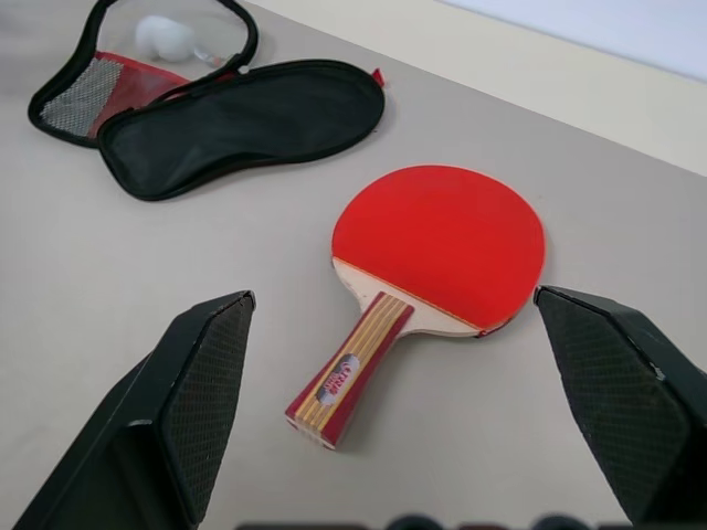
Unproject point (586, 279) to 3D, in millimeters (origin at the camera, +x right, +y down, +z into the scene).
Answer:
(166, 10, 306)

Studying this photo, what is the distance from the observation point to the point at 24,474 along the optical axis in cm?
22.7

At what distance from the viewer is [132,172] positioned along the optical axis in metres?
0.363

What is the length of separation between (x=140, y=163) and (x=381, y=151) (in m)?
0.208

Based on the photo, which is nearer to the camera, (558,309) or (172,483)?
(172,483)

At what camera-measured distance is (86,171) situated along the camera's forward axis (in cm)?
37.4

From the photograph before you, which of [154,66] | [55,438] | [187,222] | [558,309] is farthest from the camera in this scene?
[154,66]

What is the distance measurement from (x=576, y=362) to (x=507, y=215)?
10.25 inches

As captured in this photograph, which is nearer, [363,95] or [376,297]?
[376,297]

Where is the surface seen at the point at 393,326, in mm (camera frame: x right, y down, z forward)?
(27, 37, 264)

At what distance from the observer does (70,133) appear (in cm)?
39.4

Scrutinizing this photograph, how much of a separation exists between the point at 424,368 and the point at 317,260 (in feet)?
0.360

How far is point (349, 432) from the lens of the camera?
0.790 ft

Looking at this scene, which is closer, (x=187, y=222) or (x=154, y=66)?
(x=187, y=222)

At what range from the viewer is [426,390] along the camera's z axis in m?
0.254

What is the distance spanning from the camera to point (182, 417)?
0.214 feet

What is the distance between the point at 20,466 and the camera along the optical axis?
230mm

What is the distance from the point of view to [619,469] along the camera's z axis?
0.242 feet

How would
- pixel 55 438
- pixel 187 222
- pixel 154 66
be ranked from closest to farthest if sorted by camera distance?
1. pixel 55 438
2. pixel 187 222
3. pixel 154 66

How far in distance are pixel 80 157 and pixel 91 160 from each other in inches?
0.49

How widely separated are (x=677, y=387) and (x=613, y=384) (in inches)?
0.52

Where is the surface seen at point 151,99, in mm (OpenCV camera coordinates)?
(-194, -163, 425)

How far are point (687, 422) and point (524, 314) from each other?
0.771ft
